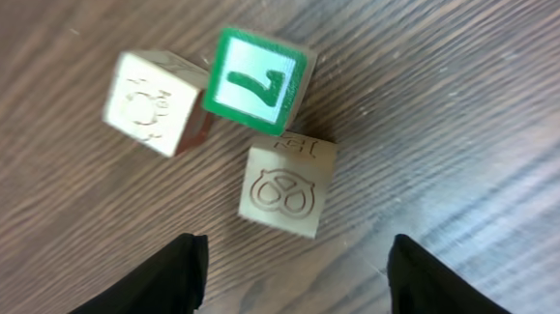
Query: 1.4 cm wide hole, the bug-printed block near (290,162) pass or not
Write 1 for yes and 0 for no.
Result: 0
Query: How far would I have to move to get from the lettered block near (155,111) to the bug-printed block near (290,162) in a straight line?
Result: approx. 5.2 cm
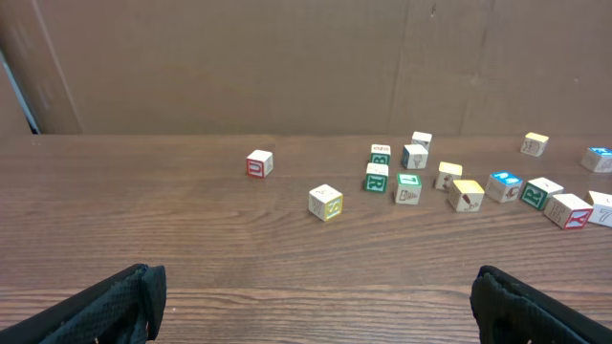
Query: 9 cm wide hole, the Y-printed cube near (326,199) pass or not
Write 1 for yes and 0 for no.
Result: 1
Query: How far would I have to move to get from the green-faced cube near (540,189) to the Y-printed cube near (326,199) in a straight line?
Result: approx. 28.3 cm
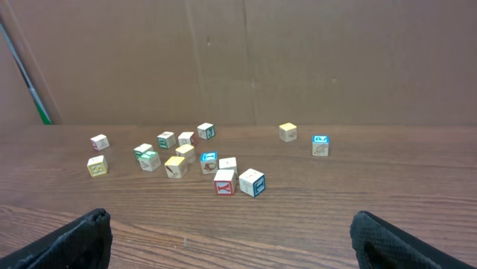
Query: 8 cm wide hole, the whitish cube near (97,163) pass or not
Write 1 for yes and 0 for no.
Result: 1
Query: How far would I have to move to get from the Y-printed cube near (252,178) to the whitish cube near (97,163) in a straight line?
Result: approx. 33.8 cm
